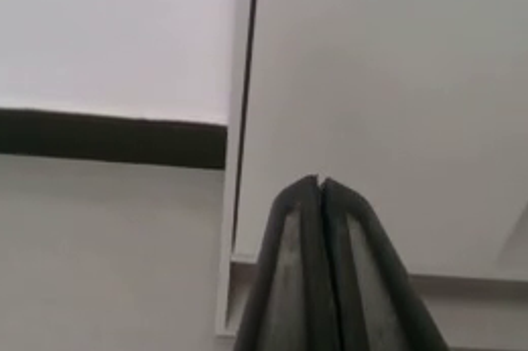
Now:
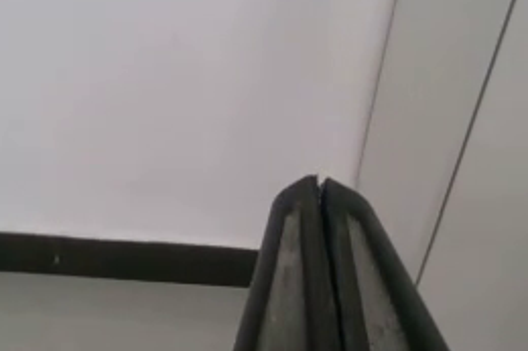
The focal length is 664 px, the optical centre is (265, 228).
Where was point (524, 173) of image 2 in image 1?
out of view
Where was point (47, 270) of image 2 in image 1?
out of view
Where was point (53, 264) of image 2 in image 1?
out of view
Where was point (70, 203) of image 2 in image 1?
out of view
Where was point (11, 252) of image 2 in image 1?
out of view
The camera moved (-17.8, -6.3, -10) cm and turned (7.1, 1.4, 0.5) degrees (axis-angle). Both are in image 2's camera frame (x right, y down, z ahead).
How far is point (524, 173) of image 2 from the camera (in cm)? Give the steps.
In image 1: out of view, so can't triangulate
Estimated depth ≈ 53.9 cm
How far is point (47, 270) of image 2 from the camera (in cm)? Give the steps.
In image 1: out of view, so can't triangulate
Estimated depth ≈ 93.2 cm
